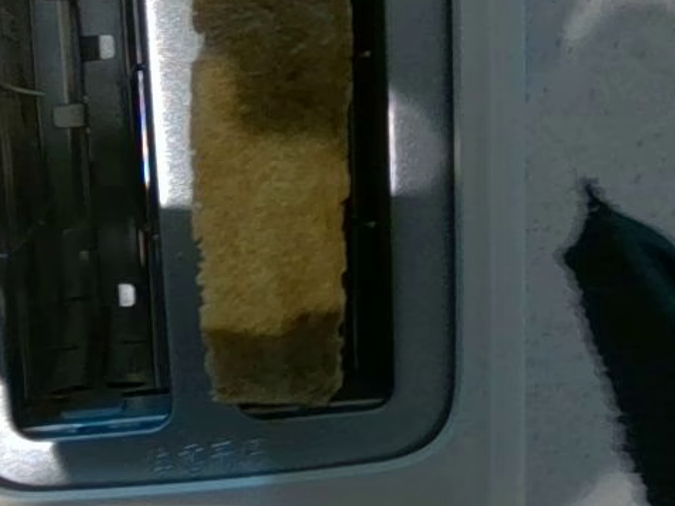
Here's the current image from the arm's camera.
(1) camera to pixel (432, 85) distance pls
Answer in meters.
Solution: 0.169
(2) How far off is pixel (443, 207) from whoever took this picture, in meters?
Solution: 0.173
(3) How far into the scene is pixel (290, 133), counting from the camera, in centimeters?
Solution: 14.9
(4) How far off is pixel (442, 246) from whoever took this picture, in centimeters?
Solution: 17.4
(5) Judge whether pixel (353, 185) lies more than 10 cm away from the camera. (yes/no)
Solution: Yes
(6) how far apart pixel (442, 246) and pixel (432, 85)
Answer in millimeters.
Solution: 29
